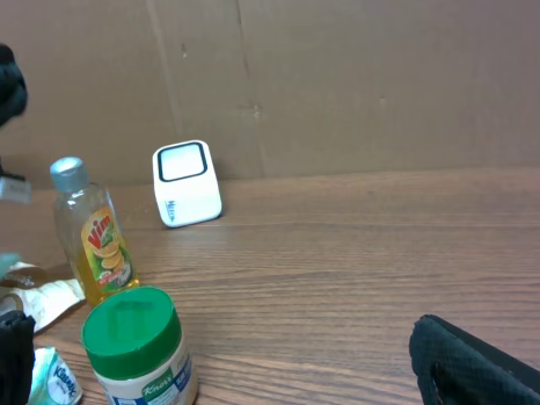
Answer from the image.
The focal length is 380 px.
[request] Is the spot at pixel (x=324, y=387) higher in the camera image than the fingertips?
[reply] no
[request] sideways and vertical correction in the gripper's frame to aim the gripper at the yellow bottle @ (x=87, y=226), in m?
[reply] left 0.143 meters and down 0.110 meters
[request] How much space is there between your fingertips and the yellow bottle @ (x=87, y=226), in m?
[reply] 0.306 meters
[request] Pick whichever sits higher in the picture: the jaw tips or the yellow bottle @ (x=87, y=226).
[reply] the yellow bottle @ (x=87, y=226)
